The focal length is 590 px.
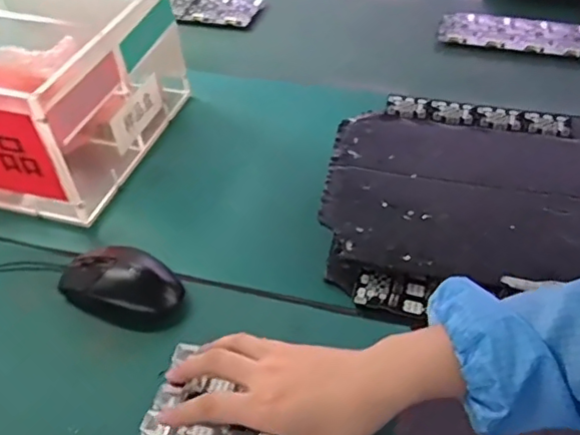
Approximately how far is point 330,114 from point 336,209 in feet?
0.574

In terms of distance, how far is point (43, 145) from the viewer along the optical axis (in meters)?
0.563

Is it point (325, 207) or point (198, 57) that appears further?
point (198, 57)

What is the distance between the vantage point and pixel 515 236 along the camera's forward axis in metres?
0.561

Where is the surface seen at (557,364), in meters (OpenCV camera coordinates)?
(0.163, 0.089, 0.358)

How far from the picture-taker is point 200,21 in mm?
945

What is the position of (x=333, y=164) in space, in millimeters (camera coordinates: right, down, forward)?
(47, -57, 629)

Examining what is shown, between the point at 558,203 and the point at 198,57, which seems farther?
the point at 198,57

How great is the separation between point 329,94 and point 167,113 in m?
0.204

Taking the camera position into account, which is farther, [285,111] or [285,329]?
[285,111]

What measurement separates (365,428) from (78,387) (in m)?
0.241

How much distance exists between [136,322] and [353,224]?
21.4 cm

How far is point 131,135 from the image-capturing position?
0.679m

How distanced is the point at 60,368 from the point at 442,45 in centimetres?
67.6

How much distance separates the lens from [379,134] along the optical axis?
657 millimetres

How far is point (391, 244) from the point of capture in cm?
55.1

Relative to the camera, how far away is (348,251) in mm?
550

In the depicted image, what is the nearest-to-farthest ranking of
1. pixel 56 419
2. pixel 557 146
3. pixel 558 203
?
pixel 56 419
pixel 558 203
pixel 557 146

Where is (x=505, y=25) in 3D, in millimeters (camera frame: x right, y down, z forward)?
(337, -300, 889)

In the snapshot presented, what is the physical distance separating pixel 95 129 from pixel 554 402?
1.752 feet

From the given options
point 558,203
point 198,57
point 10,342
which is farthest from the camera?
point 198,57

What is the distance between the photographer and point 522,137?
0.667 metres

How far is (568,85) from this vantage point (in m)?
0.844
